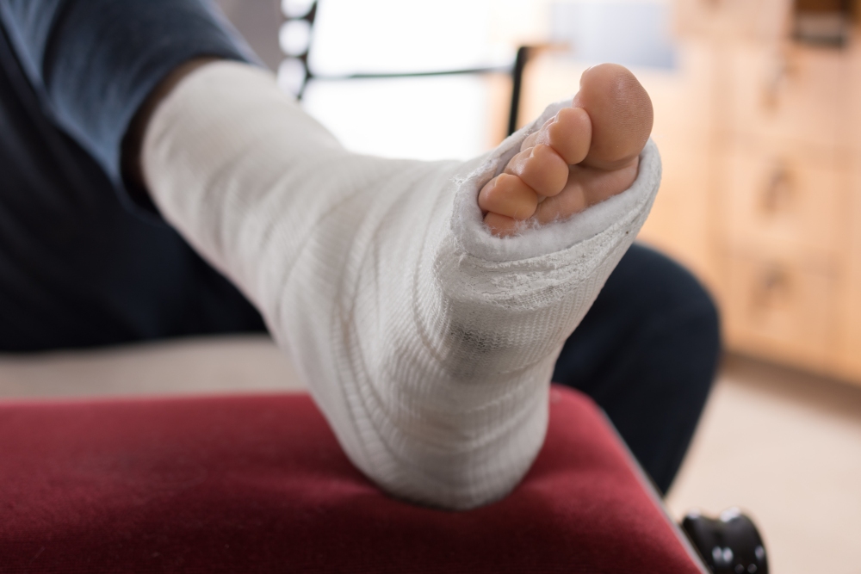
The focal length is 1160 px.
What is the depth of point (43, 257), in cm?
136.6
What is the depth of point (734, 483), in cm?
201.9
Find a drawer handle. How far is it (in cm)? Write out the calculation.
Position in the image: (777, 190)
Edges: (770, 214), (785, 164)
Apparent size = √((785 - 770)² + (214 - 164)²) = 52 px
True size ≈ 10.8 cm
Depth = focal length · true size / apparent size = 1160 · 10.8 / 52 = 240.9 cm
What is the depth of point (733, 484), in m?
2.011
